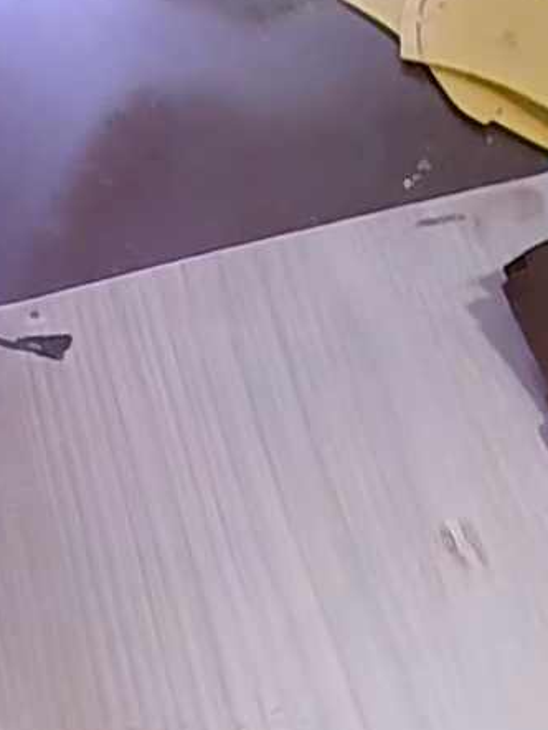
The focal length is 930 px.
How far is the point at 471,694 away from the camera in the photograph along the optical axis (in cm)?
22.9

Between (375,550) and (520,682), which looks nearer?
(520,682)

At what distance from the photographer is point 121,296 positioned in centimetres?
30.5

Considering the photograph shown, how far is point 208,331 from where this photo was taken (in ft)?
0.967

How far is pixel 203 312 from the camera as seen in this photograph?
0.299 metres

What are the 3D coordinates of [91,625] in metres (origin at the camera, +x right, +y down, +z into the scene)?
(-0.048, 0.068, 0.243)

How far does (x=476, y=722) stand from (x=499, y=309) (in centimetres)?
13.4

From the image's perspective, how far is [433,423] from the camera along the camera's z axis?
0.276 m

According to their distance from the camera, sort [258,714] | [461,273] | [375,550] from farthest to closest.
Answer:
[461,273], [375,550], [258,714]

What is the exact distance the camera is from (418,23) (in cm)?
38.7

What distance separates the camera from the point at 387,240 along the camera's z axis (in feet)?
1.043

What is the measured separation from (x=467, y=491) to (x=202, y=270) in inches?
4.45

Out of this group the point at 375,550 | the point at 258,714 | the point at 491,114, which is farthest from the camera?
the point at 491,114

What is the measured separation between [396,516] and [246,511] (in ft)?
0.140

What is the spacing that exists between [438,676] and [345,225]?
0.156 m

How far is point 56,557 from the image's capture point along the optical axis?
254mm

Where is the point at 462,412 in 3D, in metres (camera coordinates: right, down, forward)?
(0.057, 0.014, 0.278)

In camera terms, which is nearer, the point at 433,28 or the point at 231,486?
the point at 231,486

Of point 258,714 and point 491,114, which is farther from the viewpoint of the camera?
point 491,114

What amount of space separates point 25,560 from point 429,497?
0.113 meters

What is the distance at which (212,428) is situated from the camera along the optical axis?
0.277m

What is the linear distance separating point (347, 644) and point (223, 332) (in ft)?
0.348

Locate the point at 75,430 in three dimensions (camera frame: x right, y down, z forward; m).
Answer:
(-0.058, 0.020, 0.277)
